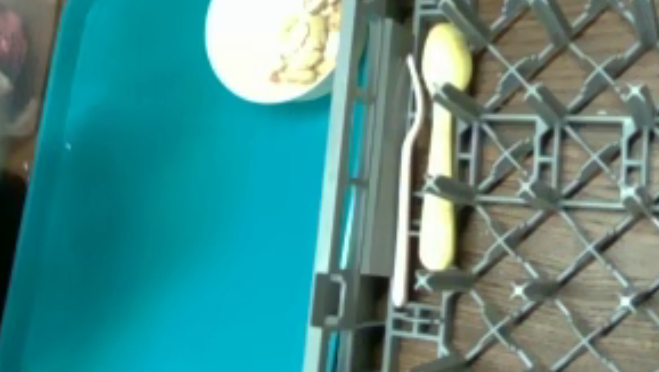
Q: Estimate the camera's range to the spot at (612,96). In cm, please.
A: Estimated at 43.5 cm.
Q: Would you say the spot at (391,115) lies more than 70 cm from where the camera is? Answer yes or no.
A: No.
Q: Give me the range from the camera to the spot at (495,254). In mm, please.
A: Roughly 451 mm from the viewpoint.
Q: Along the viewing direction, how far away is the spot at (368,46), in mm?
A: Depth: 444 mm.
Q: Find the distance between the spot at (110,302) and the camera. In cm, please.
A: Close to 59.9 cm.
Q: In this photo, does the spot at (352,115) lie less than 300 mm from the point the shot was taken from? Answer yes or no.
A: No.
